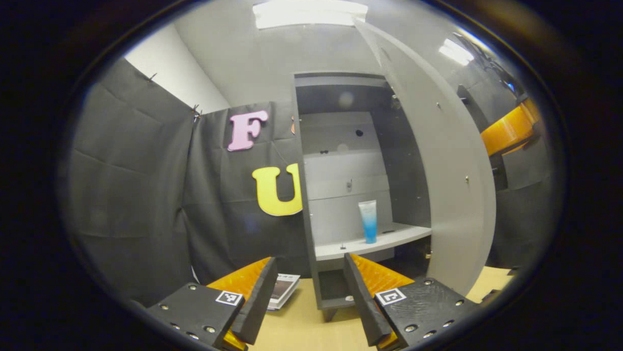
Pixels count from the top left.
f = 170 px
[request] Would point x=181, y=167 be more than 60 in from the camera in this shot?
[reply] nope
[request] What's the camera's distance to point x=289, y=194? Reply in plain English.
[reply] I'd estimate 35.5 in.
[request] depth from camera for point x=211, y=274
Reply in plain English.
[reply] Close to 28.4 in.
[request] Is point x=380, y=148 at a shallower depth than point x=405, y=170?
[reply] nope
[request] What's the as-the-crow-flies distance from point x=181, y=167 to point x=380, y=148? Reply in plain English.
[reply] My estimate is 47.3 in.
